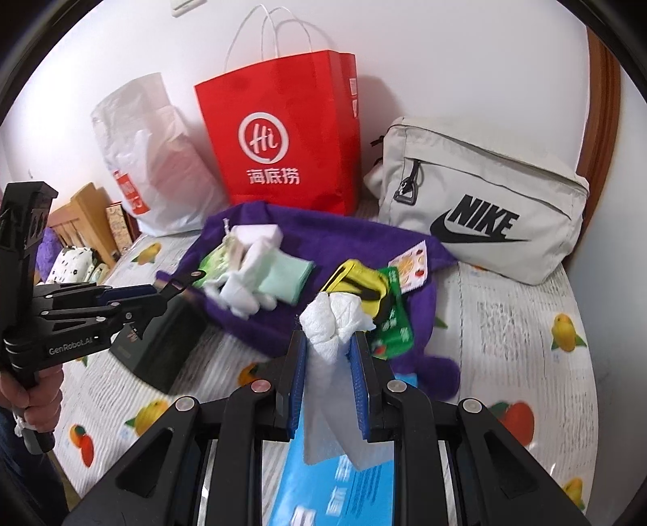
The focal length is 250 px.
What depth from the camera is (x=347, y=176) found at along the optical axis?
1.173 feet

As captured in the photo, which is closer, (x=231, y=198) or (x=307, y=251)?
(x=307, y=251)

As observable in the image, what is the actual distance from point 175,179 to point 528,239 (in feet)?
1.825

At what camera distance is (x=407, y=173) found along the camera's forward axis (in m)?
0.312

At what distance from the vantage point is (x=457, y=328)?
256 mm

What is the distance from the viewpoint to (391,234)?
1.103ft

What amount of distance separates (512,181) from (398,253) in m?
0.191

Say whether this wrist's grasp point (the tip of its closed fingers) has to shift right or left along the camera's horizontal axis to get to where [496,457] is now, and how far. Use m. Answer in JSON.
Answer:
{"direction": "right", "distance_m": 0.046}

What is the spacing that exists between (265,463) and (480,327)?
277 millimetres

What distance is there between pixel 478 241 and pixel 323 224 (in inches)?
8.96

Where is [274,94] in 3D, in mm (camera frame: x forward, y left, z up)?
(260, 71, 239)

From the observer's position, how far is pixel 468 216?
277 mm

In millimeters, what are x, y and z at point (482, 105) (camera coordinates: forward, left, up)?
(292, -265, 293)

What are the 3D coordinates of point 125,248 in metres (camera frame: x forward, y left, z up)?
(0.645, 0.706, 0.094)

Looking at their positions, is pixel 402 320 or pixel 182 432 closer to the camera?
pixel 182 432

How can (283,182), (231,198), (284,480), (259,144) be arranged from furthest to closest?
(231,198) > (283,182) > (259,144) > (284,480)

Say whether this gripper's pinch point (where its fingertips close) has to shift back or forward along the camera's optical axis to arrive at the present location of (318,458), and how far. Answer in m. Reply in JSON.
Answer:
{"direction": "back", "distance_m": 0.035}

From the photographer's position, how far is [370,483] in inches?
4.77

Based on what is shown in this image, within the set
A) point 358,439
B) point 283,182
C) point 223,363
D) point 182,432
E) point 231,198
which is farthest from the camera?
point 231,198

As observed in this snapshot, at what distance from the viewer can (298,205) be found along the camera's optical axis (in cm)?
38.8

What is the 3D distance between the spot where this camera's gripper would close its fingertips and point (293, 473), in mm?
104

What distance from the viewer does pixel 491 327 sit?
251 millimetres

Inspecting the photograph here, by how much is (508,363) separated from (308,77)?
41.4cm

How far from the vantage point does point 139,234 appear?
71.7 centimetres

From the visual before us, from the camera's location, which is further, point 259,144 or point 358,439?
point 259,144

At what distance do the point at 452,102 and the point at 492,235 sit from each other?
24.5cm

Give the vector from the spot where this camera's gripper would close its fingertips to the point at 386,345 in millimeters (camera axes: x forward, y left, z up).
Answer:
(106, -56, -33)
